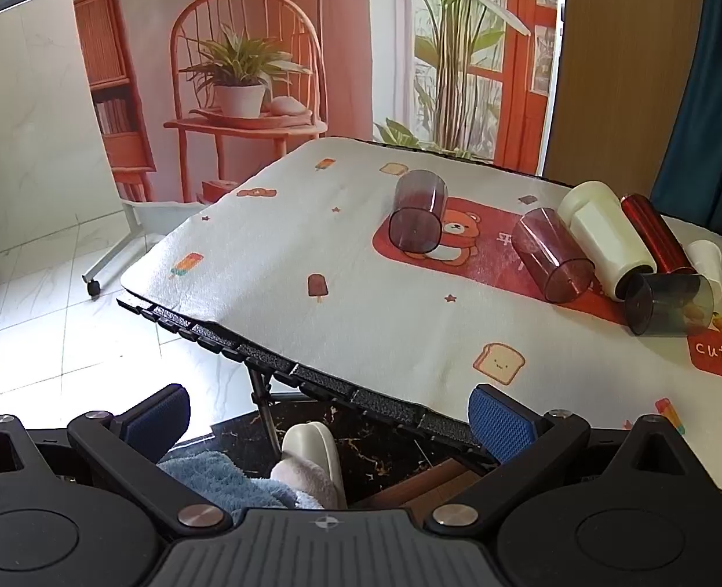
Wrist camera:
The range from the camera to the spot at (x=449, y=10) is 72 cm.
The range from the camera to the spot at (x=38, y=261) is 135 cm.
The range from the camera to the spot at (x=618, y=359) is 38 cm.
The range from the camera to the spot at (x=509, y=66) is 76 cm.
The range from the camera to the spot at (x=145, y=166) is 114 cm.
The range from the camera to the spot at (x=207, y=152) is 107 cm.
